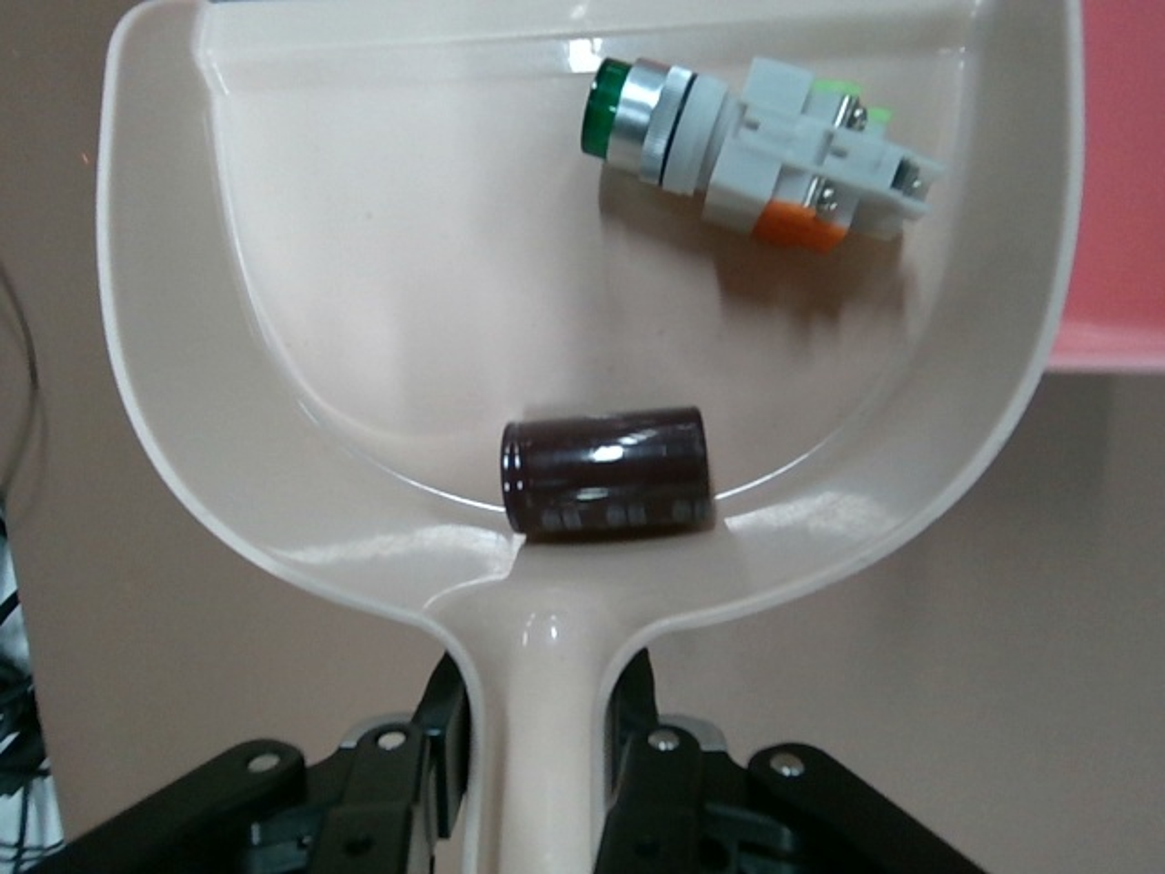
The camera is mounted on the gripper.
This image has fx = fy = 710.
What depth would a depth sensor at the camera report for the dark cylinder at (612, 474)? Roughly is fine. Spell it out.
Eighteen centimetres.
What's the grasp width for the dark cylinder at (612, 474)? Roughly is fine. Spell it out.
Three centimetres.
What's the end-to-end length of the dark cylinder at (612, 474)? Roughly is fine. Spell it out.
Five centimetres.
